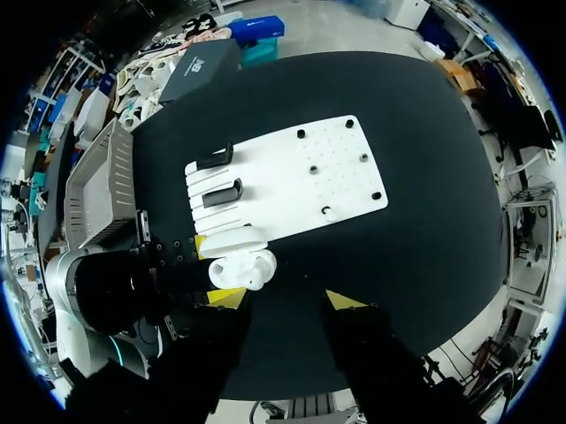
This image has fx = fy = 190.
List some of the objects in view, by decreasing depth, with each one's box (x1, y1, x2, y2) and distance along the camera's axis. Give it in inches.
white pegboard: [186, 116, 388, 241]; 10.3 in
black plastic part: [196, 143, 233, 170]; 10.0 in
black plastic part: [203, 178, 243, 208]; 9.6 in

